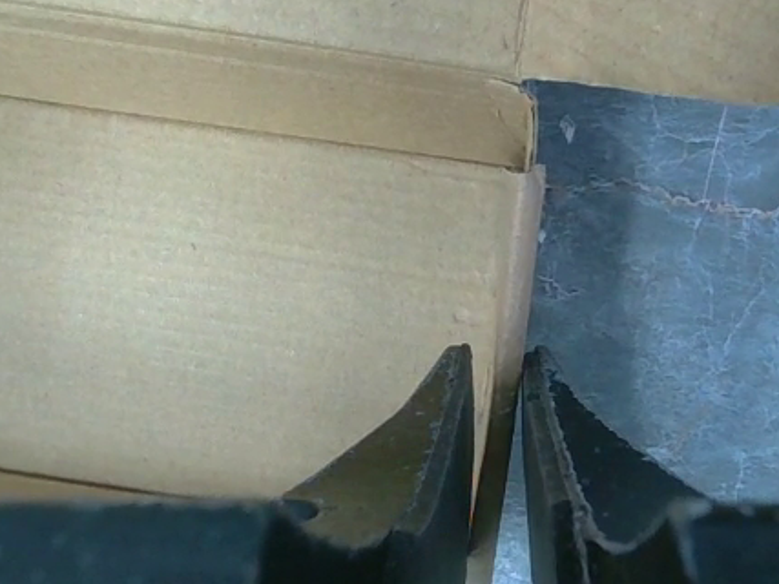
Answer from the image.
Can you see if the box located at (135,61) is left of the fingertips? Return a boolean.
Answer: True
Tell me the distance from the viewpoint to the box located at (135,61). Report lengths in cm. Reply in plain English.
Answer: I'd say 14.2 centimeters.
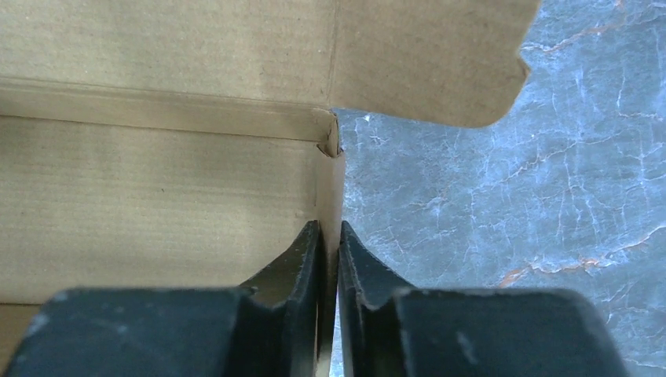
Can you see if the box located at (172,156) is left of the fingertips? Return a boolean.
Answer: True
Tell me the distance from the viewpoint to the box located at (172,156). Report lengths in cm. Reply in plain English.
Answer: I'd say 15.5 centimeters.
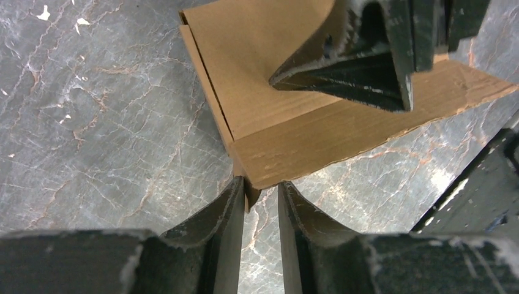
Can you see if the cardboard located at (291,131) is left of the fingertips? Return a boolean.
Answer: False
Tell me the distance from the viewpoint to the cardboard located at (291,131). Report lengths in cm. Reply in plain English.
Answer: I'd say 15.9 centimeters.
